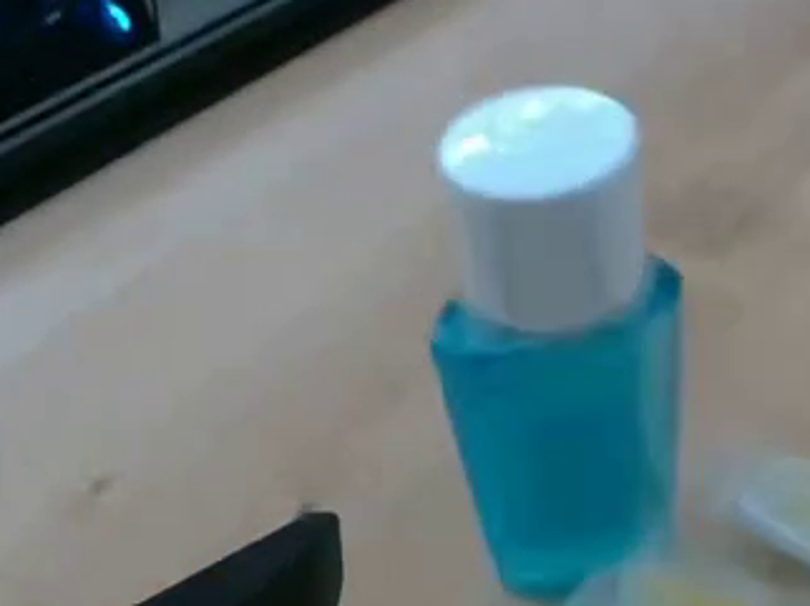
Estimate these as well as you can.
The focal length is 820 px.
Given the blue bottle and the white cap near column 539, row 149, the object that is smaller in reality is the white cap.
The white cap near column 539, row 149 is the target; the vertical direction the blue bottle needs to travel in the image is up.
